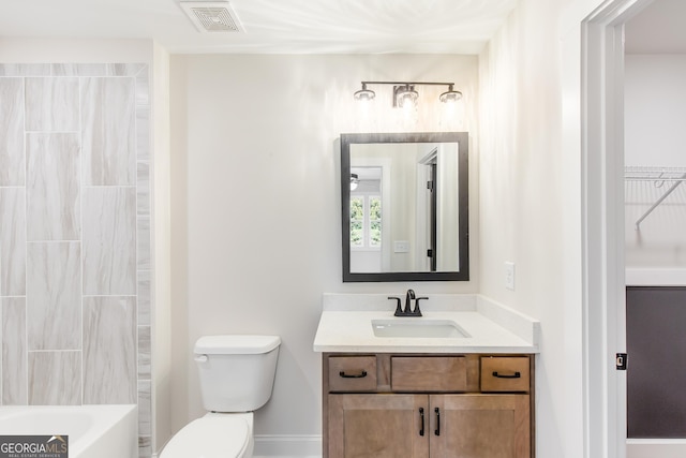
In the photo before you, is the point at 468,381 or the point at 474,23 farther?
the point at 474,23

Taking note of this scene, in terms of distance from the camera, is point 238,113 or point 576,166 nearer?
point 576,166

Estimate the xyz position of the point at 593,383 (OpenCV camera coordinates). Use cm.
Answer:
(81, 50, 136)

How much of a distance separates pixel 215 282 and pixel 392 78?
61.3 inches

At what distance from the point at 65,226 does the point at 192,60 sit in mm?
1149

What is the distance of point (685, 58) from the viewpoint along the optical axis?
2.22 meters

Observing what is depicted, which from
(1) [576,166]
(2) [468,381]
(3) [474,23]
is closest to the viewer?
(1) [576,166]

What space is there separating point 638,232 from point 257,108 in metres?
2.17

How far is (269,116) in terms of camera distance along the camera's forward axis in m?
2.43

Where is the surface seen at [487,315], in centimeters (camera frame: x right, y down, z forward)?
(77, 46, 226)

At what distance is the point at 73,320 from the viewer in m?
2.26

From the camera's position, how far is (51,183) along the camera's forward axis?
2.25 metres

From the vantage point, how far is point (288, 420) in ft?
7.94

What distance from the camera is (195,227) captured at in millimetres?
2424

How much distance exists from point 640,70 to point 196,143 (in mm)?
2448

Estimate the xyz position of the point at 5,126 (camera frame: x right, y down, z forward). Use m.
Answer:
(-1.79, -0.55, 2.25)

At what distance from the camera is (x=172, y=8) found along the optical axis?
195cm

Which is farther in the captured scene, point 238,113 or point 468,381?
point 238,113

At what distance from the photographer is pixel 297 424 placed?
2420 millimetres

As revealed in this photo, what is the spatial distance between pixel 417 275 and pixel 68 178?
197 cm

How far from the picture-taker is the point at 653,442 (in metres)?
2.17

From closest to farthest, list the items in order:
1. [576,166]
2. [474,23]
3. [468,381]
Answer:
[576,166] → [468,381] → [474,23]

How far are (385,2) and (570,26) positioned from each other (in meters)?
0.81
